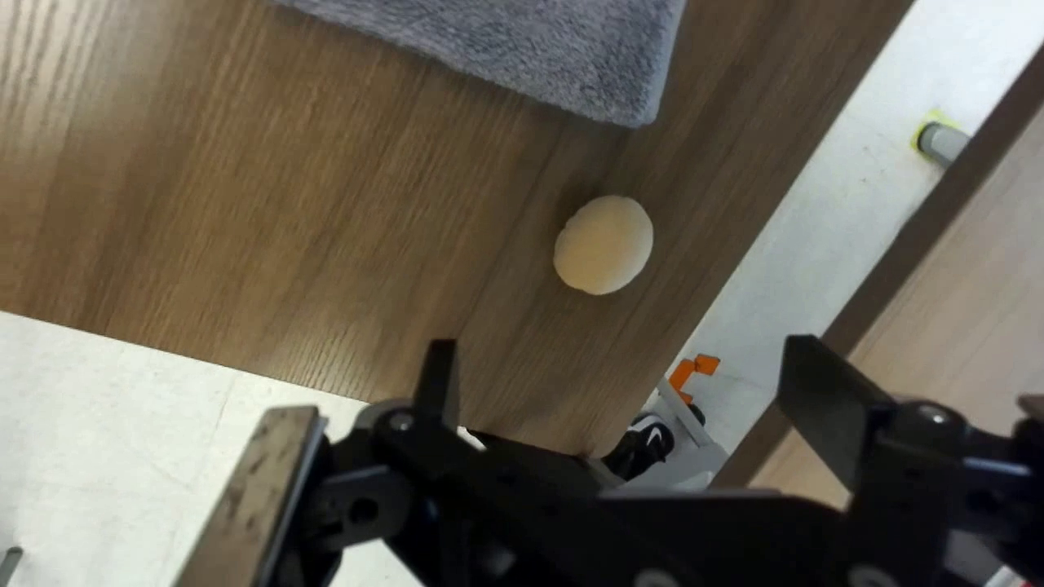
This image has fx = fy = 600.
Do you know how wide the potato is, in cm?
5.7 cm
Depth reading at the potato, in cm?
30.3 cm
For this image, determine the depth of the towel. Give it in cm.
26.5 cm
